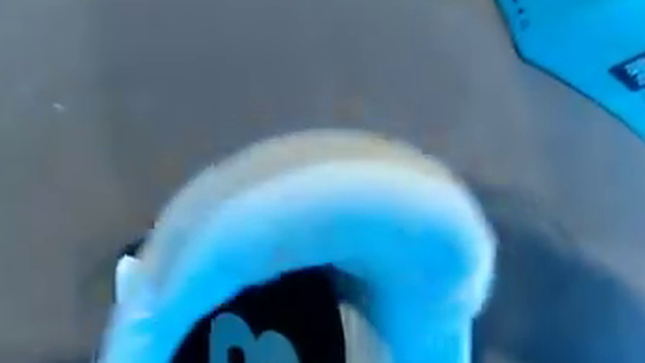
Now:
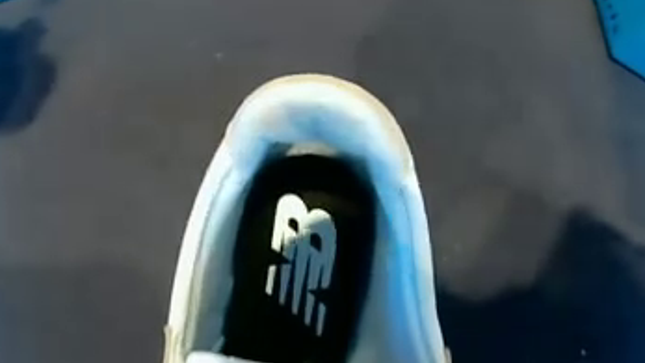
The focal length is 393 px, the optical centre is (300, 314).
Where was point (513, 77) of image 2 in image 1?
[420, 81]
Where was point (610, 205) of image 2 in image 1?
[537, 206]
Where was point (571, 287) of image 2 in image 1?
[517, 306]
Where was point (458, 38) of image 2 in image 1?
[353, 43]
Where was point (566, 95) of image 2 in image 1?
[475, 94]
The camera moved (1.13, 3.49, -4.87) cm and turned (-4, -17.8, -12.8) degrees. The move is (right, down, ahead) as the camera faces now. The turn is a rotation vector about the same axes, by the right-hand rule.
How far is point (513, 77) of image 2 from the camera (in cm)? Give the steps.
In image 1: (420, 81)
Lens distortion: too large to triangulate
Depth ≈ 19.7 cm
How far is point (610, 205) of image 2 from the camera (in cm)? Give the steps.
In image 1: (537, 206)
Lens distortion: too large to triangulate
Depth ≈ 20.2 cm
